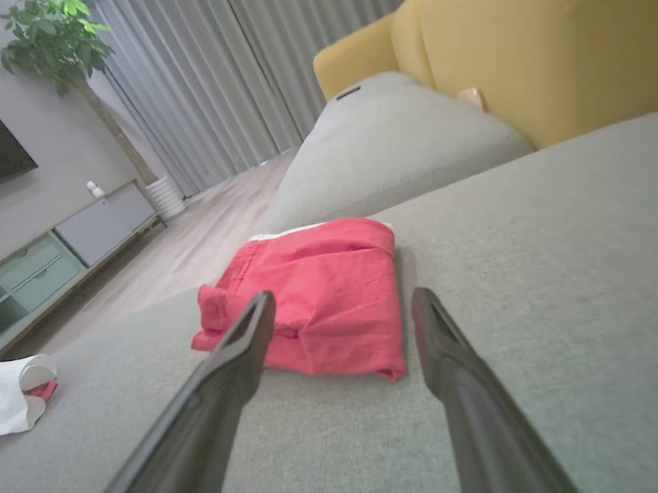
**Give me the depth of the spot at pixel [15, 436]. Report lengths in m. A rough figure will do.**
0.3 meters

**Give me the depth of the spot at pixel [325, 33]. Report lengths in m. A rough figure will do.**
3.4 meters

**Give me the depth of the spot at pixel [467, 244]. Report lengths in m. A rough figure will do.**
0.3 meters

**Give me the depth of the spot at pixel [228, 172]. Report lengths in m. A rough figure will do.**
4.1 meters

